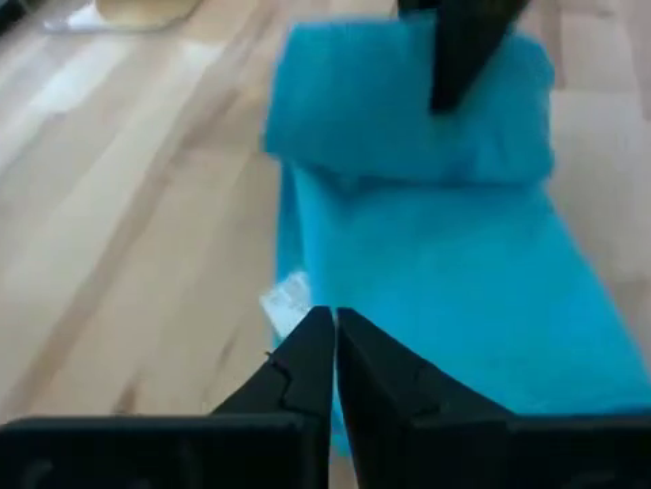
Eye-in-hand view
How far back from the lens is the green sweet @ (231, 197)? no green sweet visible
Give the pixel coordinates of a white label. (289, 294)
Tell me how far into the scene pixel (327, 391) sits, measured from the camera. 6.7 centimetres
